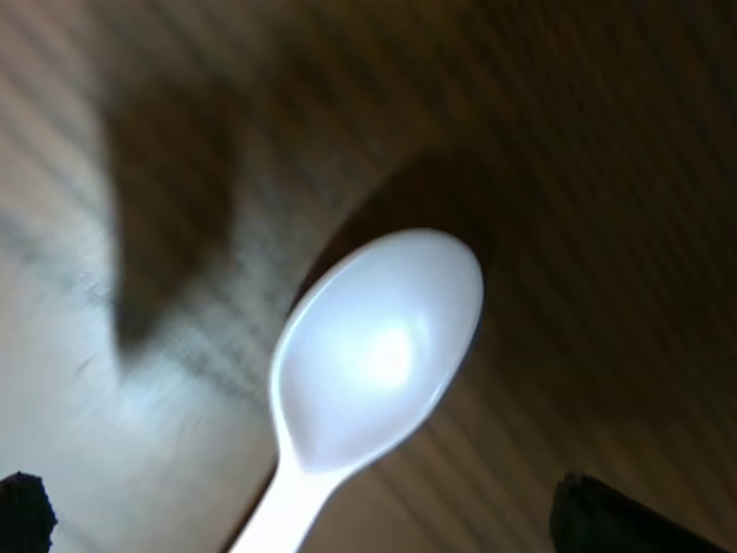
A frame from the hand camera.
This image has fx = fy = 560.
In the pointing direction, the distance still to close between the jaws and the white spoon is 0.020 metres.
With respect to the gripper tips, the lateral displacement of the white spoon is 0.015 metres to the right.
